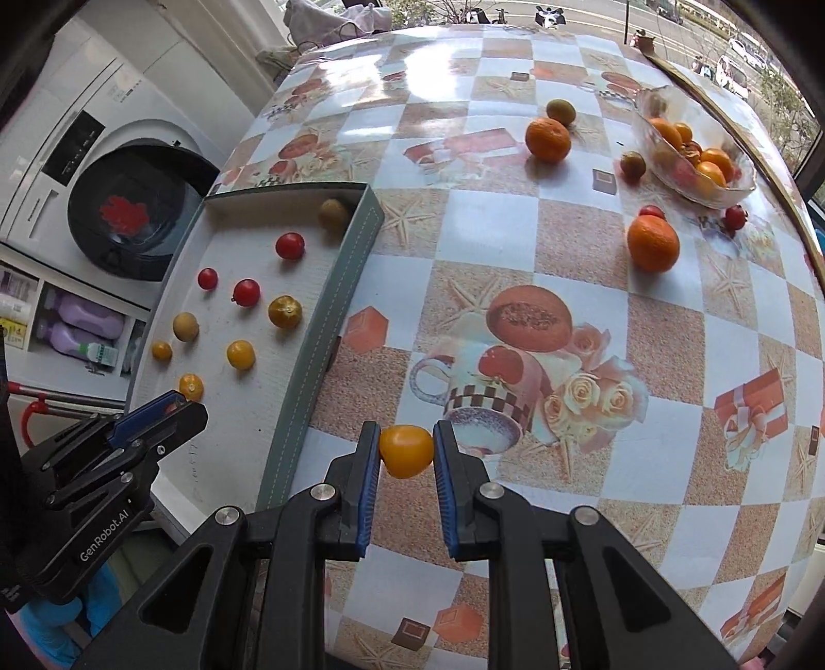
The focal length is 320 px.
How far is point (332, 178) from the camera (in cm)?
25.1
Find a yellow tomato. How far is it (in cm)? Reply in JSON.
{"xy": [406, 451], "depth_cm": 11.1}
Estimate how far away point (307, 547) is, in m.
0.055
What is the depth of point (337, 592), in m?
0.167
